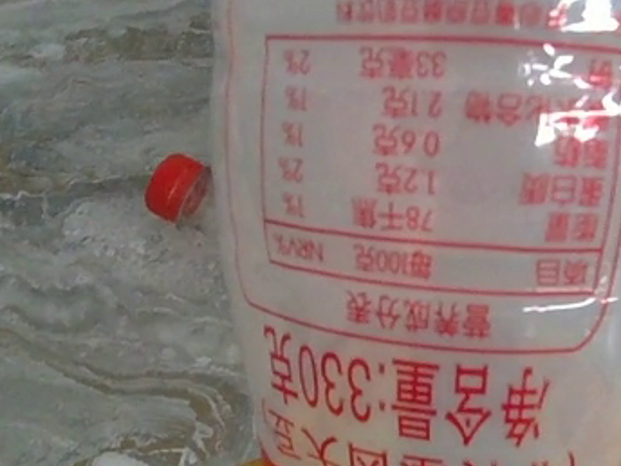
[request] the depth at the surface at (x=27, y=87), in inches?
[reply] Depth: 15.5in.
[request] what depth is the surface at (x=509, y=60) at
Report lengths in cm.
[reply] Approximately 5.0cm.
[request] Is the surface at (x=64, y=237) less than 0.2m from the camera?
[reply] No.
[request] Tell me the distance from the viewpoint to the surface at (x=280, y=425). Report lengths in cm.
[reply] The surface at (x=280, y=425) sits about 6.5cm away.
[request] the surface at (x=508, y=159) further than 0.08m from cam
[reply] No.
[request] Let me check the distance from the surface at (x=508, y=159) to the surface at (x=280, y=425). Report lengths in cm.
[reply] Around 3.1cm, point to point.
